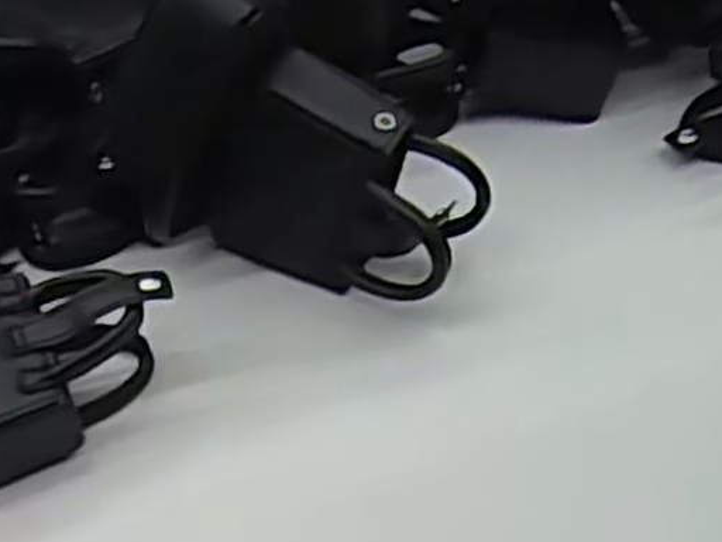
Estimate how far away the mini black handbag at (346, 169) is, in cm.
42.3
